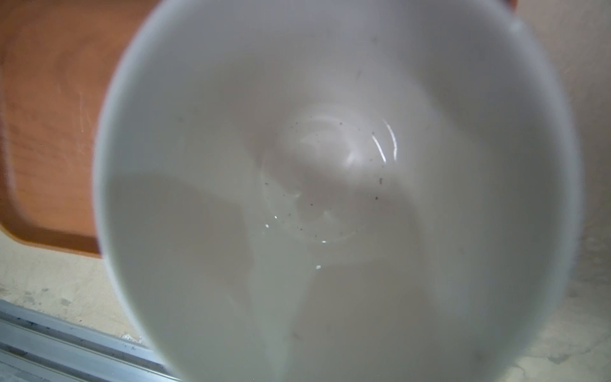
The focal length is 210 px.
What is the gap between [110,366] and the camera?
17.3 cm

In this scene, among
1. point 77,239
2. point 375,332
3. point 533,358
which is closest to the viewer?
point 375,332

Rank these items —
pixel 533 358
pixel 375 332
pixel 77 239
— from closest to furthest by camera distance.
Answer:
pixel 375 332, pixel 533 358, pixel 77 239

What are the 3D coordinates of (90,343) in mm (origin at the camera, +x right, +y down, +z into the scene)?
(-170, 117, 173)

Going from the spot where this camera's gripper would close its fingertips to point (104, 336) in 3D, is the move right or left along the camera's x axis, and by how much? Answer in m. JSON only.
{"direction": "left", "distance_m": 0.154}

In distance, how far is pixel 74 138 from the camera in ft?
0.470

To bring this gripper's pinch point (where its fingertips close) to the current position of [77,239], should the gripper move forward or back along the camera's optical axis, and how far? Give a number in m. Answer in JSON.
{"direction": "forward", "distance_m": 0.058}

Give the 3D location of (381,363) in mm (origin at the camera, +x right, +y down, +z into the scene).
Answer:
(25, 51, 67)

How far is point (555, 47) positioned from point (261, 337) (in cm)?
17.6

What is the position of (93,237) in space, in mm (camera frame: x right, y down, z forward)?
(-147, 33, 152)

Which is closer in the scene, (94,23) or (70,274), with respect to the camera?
(94,23)

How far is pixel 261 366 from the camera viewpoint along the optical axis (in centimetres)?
6.6

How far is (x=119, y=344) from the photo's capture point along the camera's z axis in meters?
0.169

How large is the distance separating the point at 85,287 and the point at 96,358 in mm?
58

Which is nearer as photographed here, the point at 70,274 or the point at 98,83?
the point at 98,83

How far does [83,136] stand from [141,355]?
157 millimetres

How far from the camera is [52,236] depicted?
15.5 centimetres

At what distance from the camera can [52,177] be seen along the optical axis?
5.91 inches

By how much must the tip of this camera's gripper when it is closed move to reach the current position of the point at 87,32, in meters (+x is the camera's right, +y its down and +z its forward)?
(-0.131, -0.140, 0.037)

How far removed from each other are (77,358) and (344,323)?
0.238m

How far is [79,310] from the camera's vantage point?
169mm

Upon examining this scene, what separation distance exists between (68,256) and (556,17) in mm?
327

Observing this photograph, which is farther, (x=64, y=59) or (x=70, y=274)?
(x=70, y=274)

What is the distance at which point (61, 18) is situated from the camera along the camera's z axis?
0.435 feet

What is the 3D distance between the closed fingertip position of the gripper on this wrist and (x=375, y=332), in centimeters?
4.5

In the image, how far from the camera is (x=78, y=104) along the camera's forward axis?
0.139m
